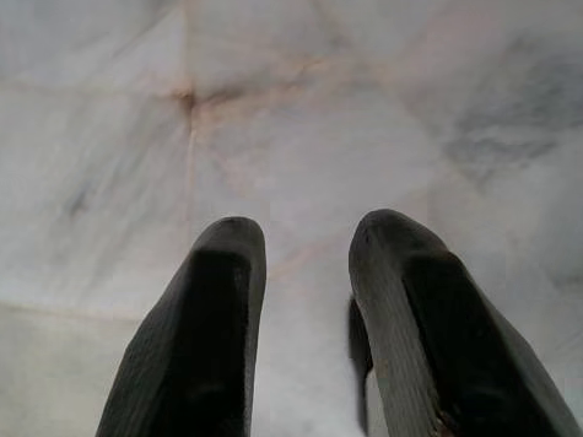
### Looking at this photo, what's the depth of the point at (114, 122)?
728 mm

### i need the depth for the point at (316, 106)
680 mm

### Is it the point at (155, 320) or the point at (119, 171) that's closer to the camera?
the point at (155, 320)

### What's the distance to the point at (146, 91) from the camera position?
724 mm

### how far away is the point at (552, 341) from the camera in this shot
640 mm

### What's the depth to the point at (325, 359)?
662 mm

